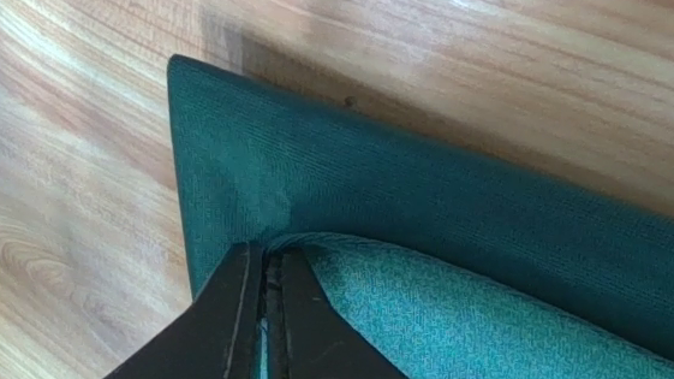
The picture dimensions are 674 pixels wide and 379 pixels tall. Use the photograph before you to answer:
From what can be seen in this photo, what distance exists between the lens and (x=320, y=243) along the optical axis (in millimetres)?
159

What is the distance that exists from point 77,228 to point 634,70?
179 millimetres

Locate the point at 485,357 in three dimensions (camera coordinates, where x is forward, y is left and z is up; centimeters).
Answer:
(14.5, -2.7, -3.1)

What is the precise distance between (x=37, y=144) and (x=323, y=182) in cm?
11.0

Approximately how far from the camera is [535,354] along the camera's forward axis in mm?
142

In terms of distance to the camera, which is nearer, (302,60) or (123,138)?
(302,60)

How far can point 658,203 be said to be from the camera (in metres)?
0.13

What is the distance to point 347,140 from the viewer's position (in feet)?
0.48

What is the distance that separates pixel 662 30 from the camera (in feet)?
0.36

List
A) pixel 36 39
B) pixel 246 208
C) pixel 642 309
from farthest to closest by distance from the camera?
1. pixel 36 39
2. pixel 246 208
3. pixel 642 309

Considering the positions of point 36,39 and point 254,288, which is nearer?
point 254,288

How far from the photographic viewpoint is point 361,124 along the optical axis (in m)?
0.14

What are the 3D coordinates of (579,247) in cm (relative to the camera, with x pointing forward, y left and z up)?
(13.5, -4.0, -1.0)

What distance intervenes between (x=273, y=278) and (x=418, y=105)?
0.140 feet

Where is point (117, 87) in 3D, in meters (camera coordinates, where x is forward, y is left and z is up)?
(0.185, 0.054, 0.025)

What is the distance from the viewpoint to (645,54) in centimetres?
11.4

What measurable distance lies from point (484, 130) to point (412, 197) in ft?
0.06

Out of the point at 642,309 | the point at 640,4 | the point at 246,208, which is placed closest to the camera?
the point at 640,4

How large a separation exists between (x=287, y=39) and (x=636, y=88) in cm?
6.3

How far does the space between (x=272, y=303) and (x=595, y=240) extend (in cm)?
5.7

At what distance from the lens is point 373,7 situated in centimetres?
13.4

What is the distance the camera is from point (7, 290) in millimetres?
304
